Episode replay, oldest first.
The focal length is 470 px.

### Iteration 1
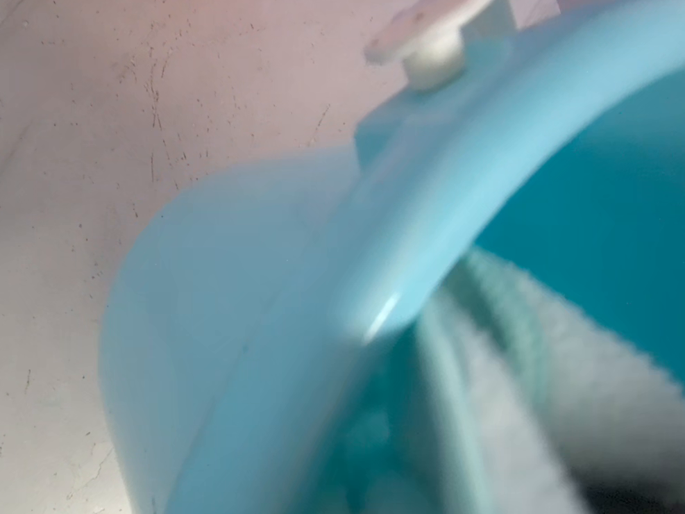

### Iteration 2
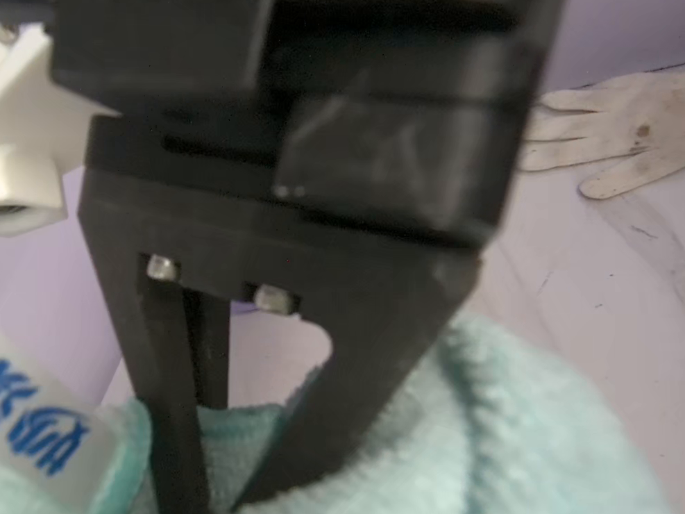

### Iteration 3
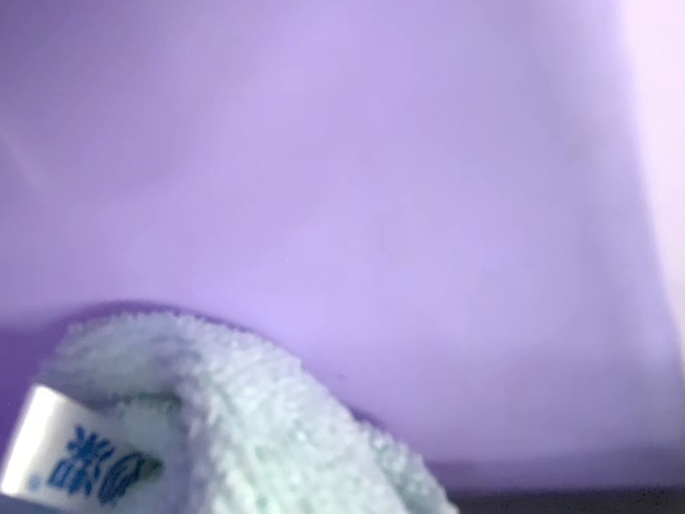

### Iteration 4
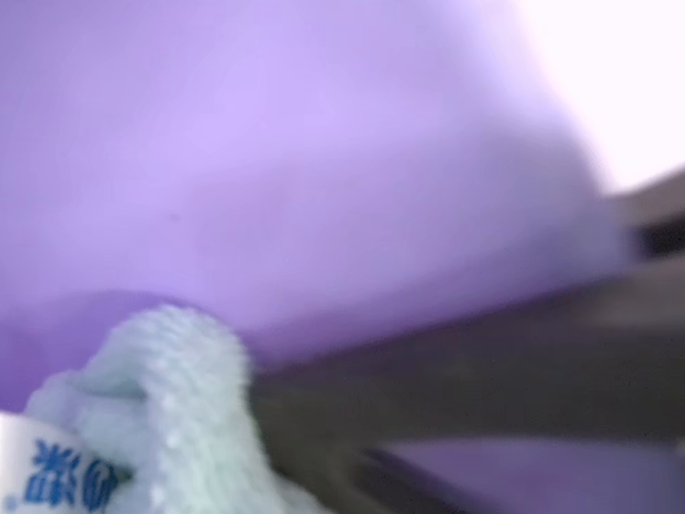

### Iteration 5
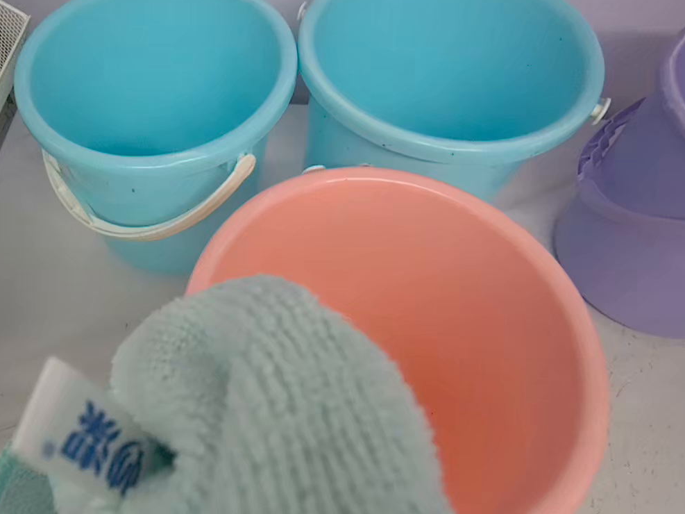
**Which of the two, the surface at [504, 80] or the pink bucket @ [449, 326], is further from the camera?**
surface at [504, 80]

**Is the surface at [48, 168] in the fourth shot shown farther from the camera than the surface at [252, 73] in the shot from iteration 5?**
no

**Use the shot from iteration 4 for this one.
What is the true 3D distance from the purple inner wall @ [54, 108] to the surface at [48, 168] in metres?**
0.007

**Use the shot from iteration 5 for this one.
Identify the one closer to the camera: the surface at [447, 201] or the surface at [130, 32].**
surface at [447, 201]

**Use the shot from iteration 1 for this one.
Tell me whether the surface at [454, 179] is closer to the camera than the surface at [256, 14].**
yes

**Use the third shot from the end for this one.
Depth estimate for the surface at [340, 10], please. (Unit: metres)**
0.054

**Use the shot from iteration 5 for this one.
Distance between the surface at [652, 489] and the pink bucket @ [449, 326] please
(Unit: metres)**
0.238

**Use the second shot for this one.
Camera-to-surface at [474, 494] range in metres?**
0.062

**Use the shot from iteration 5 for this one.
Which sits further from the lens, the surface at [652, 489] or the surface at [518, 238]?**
surface at [652, 489]

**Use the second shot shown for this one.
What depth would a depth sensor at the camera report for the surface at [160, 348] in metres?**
0.079

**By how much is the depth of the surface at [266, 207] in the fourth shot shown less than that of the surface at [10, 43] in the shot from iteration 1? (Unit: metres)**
0.205

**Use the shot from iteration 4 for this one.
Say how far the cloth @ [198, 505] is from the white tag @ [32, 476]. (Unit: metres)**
0.025

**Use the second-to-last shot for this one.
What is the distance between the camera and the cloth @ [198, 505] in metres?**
0.058

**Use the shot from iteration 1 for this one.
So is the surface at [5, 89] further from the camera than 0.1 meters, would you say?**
yes

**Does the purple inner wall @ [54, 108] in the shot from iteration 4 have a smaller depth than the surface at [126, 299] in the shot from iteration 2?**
yes

